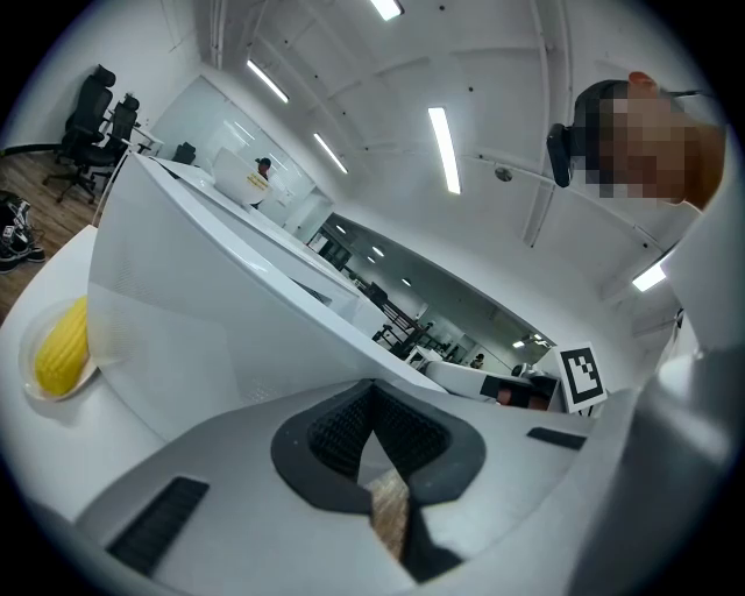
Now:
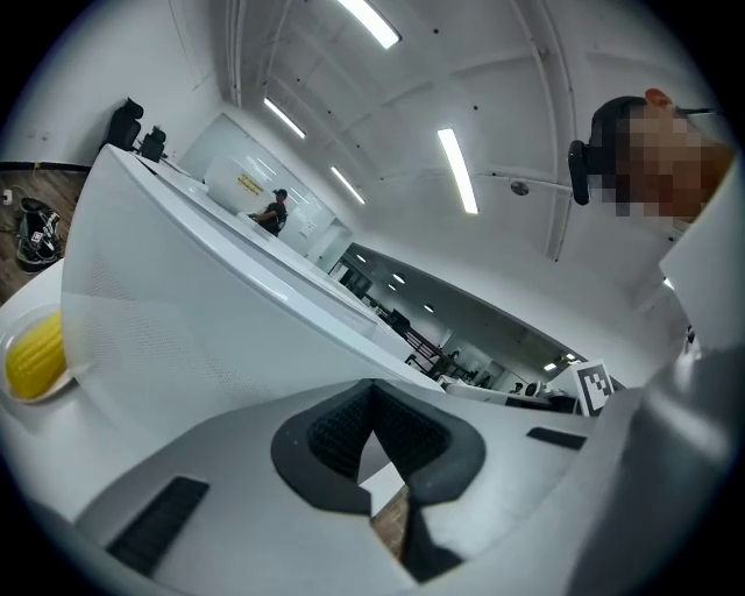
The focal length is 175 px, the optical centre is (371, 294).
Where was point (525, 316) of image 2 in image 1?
[497, 295]
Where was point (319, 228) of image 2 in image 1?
[298, 197]
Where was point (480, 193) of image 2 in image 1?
[464, 174]
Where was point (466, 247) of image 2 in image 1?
[446, 225]
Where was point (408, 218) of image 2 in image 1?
[390, 191]
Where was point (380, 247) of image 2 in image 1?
[360, 219]
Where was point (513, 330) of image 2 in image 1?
[485, 307]
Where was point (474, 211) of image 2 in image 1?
[456, 191]
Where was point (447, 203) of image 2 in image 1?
[431, 180]
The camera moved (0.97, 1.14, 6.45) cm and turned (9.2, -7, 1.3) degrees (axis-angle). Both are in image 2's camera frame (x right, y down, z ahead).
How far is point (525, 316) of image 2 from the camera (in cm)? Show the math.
Same point in image 1: (497, 295)
Lens distortion: too large to triangulate
Depth by eye ~ 225.5 cm
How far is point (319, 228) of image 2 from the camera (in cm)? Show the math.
Same point in image 1: (298, 197)
Lens distortion: too large to triangulate
Depth by eye ~ 502.1 cm
